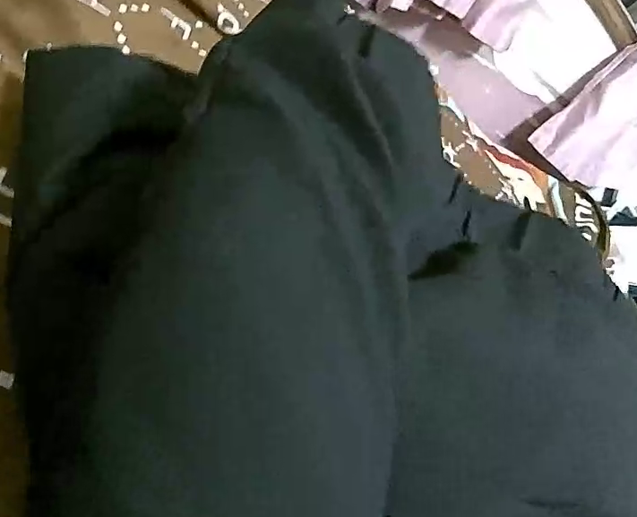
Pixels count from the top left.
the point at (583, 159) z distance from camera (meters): 1.36
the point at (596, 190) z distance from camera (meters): 1.49
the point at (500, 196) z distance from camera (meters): 0.64
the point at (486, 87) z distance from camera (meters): 1.28
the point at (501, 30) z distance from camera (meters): 1.10
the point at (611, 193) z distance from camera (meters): 1.54
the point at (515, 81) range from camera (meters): 1.27
